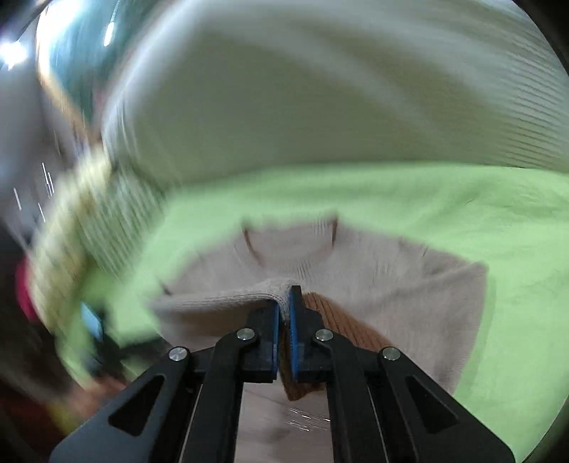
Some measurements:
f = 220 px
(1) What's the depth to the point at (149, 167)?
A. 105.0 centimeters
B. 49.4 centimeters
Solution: B. 49.4 centimeters
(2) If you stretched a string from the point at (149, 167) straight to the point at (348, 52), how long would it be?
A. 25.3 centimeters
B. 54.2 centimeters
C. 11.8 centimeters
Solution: B. 54.2 centimeters
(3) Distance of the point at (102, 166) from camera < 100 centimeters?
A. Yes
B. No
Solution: A. Yes
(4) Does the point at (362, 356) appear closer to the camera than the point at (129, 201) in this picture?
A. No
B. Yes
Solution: B. Yes
